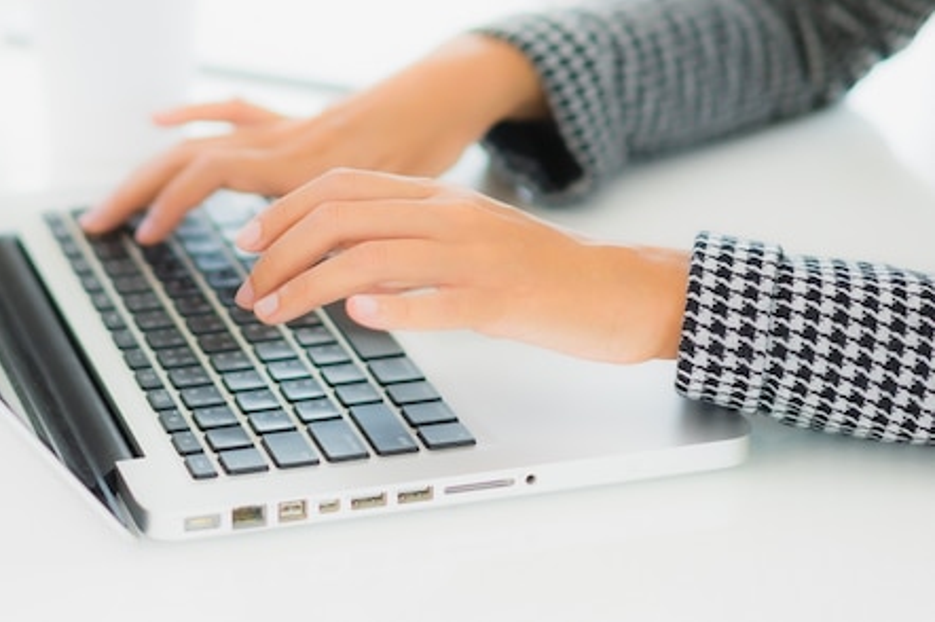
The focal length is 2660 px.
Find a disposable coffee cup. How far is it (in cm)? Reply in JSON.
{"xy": [111, 9], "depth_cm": 112.7}
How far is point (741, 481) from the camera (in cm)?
92.7
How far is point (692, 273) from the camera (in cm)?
94.5
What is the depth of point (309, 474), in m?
0.897
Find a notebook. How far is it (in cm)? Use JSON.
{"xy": [159, 318], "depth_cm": 98.4}
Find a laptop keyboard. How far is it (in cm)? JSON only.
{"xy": [250, 358], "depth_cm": 95.6}
